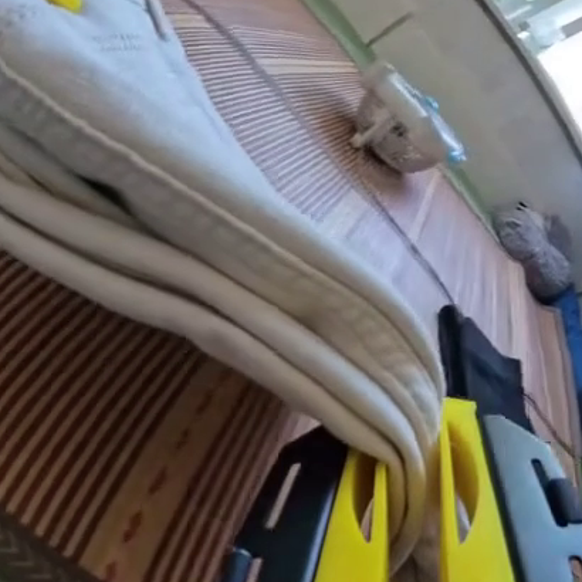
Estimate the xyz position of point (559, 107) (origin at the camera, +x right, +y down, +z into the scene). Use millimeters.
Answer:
(1285, -1075, 1732)

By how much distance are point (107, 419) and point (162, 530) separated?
0.107m

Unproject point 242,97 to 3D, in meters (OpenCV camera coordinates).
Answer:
(-0.115, -0.385, 0.791)

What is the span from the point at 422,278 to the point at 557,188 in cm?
162.5

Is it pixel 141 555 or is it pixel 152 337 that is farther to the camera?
pixel 152 337

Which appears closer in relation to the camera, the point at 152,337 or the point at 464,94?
the point at 152,337

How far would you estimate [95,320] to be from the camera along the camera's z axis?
15.26 inches

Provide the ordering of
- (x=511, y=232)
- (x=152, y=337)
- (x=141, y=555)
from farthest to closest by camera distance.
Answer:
(x=511, y=232) → (x=152, y=337) → (x=141, y=555)

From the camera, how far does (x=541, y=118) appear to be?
179.7 centimetres

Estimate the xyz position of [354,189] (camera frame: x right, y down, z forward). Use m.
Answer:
(0.132, -0.232, 0.912)

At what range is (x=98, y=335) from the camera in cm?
38.1

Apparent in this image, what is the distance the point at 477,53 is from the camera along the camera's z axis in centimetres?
178.2

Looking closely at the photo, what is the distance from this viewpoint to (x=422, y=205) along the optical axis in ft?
3.933

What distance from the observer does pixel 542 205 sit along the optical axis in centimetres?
196.8

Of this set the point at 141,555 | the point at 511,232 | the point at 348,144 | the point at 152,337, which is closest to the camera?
the point at 141,555

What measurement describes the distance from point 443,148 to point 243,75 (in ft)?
1.833

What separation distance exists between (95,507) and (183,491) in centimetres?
8.2

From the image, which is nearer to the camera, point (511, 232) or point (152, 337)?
point (152, 337)

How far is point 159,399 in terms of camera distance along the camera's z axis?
0.379m

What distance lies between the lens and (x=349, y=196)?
873mm

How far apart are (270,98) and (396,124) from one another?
384mm

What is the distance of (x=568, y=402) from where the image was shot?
1220 mm

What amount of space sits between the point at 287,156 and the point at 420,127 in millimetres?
444
